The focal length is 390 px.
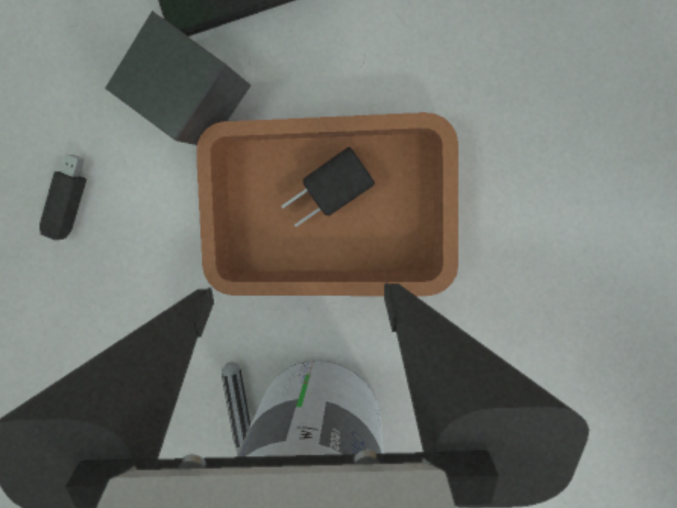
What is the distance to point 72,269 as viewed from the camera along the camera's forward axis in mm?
247

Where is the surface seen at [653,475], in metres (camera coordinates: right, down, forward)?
(0.180, 0.125, 0.250)

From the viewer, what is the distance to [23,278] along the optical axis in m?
0.251

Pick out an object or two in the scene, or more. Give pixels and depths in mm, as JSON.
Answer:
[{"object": "screwdriver", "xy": [236, 402], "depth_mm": 246}, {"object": "cube", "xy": [176, 82], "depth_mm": 177}, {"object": "tray", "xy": [343, 243], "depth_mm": 230}, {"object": "plug", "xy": [336, 182], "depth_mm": 203}]

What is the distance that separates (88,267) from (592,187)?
1.003ft

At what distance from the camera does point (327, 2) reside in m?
0.207

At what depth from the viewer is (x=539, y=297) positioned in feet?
0.765

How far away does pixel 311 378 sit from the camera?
0.735ft

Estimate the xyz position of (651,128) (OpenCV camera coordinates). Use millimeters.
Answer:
(168, -69, 211)

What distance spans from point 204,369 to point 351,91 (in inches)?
7.66

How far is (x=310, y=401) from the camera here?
0.202 m

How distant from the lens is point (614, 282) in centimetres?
22.9

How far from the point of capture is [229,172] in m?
0.226
